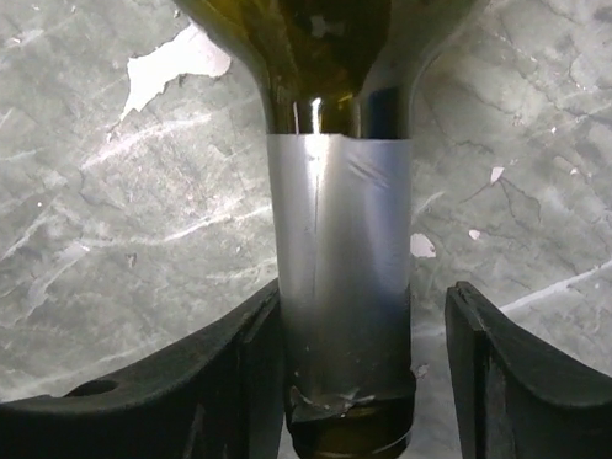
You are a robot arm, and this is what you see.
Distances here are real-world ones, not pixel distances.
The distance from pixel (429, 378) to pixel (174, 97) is 4.2 inches.
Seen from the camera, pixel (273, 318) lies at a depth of 4.9 inches.
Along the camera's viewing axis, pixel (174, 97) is 6.0 inches out.
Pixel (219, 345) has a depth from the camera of 3.9 inches.
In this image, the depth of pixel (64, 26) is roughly 6.1 inches.
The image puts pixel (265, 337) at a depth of 4.6 inches.
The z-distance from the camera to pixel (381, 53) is 4.0 inches.
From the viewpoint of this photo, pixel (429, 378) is 6.1 inches away.
